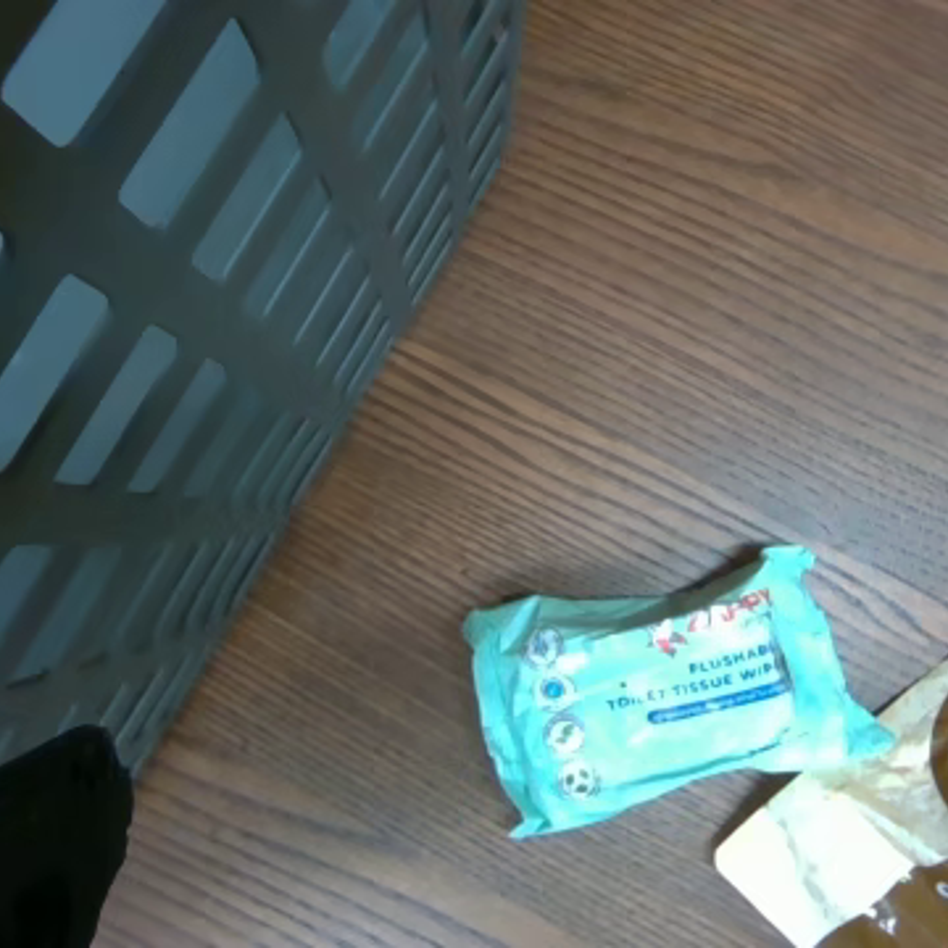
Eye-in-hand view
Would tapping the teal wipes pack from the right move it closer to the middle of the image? yes
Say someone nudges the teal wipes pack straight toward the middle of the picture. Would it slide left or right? left
